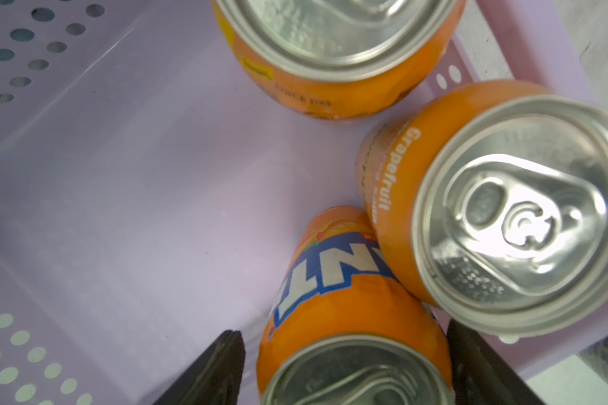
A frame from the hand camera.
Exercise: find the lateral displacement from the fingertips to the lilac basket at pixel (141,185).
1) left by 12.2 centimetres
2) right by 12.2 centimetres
1) left by 12.2 centimetres

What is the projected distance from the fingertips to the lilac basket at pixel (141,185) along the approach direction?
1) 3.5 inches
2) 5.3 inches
1) 3.5 inches

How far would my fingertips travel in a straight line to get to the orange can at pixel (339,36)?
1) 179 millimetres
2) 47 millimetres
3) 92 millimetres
3) 92 millimetres

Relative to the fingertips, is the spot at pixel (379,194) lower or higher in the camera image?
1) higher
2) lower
1) higher

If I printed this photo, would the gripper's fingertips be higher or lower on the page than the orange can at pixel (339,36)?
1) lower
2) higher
1) lower

